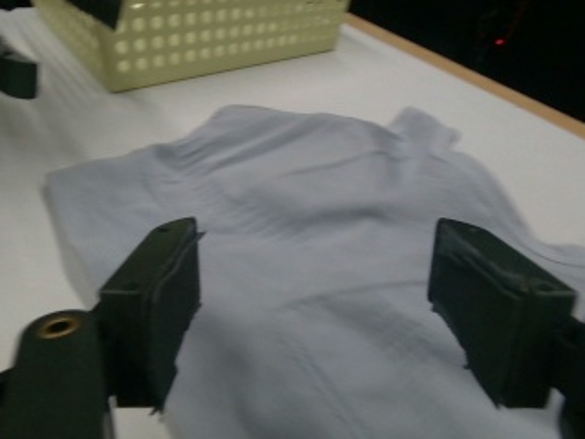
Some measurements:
As far as I can tell, the spot at pixel (527,136) is 38.0 cm from the camera.
The depth of the spot at pixel (350,119) is 26.6 cm.
As for the spot at pixel (297,321) and the spot at pixel (576,275), the farther away is the spot at pixel (576,275).
